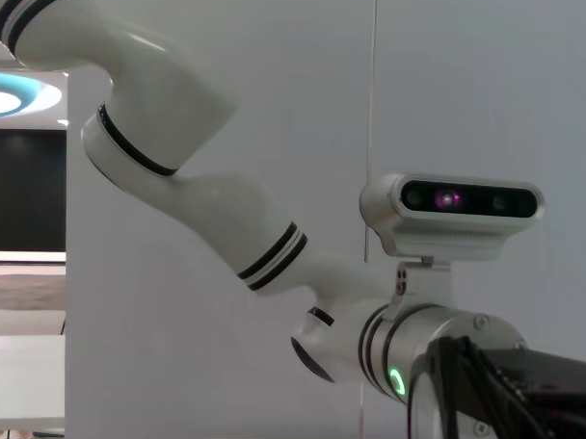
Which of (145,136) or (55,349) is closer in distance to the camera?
(145,136)

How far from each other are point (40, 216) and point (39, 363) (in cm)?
201.4

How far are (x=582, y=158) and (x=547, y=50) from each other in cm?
13.2

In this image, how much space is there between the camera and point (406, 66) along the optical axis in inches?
26.40

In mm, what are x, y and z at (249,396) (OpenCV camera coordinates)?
(-52, 212, 702)

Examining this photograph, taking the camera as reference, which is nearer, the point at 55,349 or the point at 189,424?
the point at 189,424

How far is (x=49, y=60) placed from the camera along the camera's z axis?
0.344m

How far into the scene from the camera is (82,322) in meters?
0.670

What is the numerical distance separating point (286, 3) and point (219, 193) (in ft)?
1.168

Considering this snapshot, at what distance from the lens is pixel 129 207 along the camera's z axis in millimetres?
672

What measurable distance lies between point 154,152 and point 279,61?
347 mm

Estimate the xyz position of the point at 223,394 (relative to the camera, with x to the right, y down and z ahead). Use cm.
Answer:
(-8.3, 20.9, 69.9)

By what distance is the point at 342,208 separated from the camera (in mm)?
687

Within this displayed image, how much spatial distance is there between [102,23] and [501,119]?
0.494m

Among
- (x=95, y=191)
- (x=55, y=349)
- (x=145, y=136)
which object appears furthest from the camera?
(x=55, y=349)

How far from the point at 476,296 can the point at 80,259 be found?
46.3 centimetres

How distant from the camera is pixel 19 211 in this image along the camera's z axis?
2.766 meters

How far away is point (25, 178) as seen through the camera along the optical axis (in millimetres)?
2757

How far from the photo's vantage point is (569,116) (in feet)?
2.253

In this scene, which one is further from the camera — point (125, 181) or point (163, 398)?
point (163, 398)

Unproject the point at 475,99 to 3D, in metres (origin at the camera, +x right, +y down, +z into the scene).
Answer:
(0.211, -0.139, 0.678)

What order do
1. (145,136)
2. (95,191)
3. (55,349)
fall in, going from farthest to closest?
(55,349)
(95,191)
(145,136)

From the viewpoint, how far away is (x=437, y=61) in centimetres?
67.1
